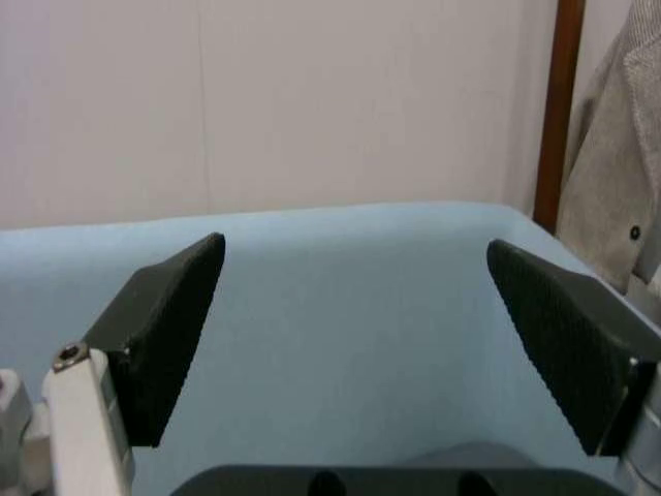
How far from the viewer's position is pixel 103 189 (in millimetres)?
567

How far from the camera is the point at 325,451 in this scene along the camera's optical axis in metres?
0.631

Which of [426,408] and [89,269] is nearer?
[89,269]

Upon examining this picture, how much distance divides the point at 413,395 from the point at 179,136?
0.576 meters

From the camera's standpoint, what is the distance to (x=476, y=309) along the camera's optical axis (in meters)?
0.690

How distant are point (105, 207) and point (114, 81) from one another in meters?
0.159

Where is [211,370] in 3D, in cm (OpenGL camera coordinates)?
(-18.9, -14.7, -54.2)

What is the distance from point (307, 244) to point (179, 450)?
326mm

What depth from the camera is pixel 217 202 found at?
24.87 inches

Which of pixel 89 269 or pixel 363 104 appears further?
pixel 363 104

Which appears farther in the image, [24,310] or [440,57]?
[440,57]

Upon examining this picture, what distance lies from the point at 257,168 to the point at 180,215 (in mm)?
156

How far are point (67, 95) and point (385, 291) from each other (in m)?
0.575

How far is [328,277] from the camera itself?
58.8cm

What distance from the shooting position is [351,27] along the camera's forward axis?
2.059ft

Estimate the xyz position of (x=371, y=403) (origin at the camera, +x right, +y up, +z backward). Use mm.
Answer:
(84, -223, -648)

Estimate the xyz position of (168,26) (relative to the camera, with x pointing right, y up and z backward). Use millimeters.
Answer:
(-255, 268, -534)

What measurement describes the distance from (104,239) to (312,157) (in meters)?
0.367

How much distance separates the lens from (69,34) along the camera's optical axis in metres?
0.505

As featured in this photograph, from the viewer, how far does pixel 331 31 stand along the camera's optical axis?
0.617 metres

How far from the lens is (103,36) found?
0.516 metres
